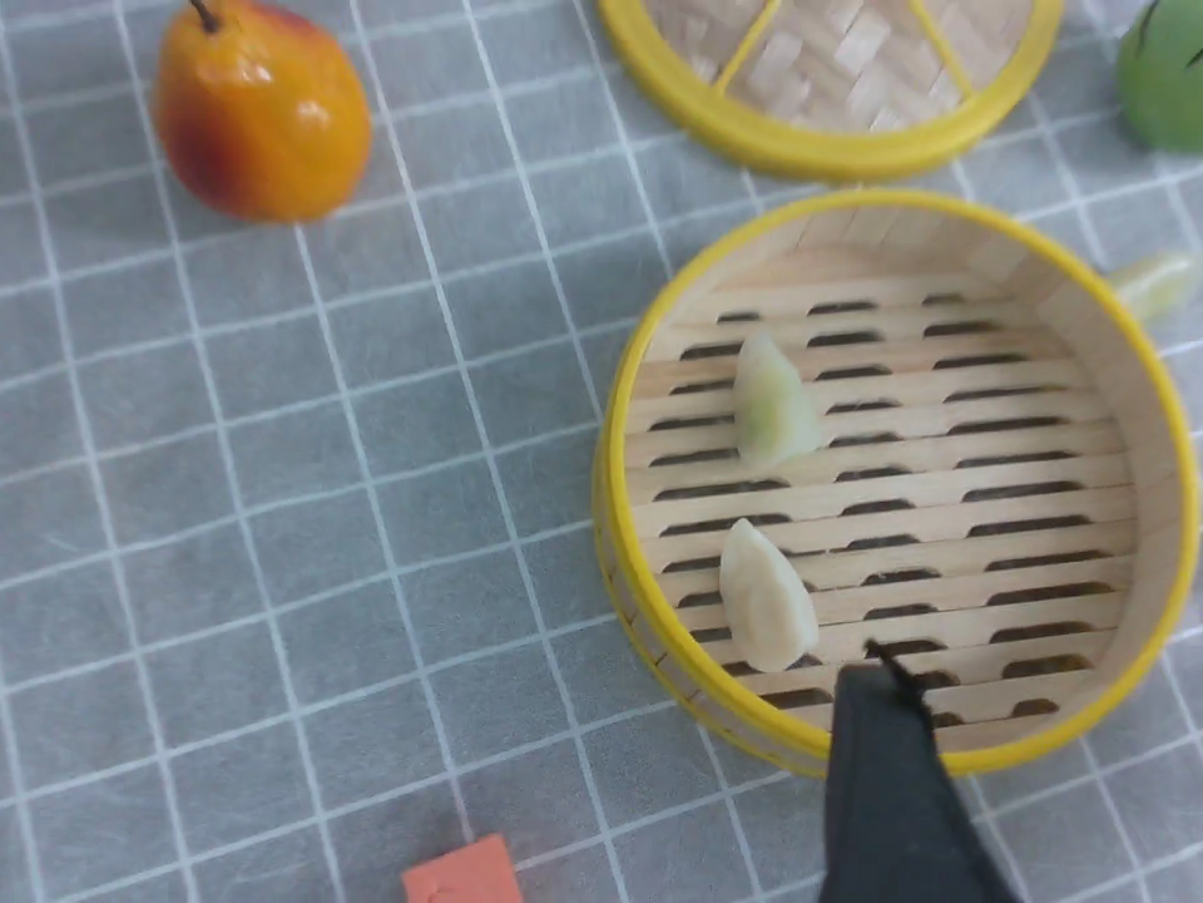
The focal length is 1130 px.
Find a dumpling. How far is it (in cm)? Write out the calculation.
Position in the image: (768, 606)
Edges: (734, 526), (790, 665)
Size in pixels = √((790 − 734)² + (665 − 526)²) = 150 px
True size ≈ 5.5 cm
Distance = focal length × true size / size in pixels = 1130 × 5.5 / 150 = 41.4 cm
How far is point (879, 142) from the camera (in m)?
0.50
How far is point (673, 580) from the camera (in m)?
0.42
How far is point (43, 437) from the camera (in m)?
0.45
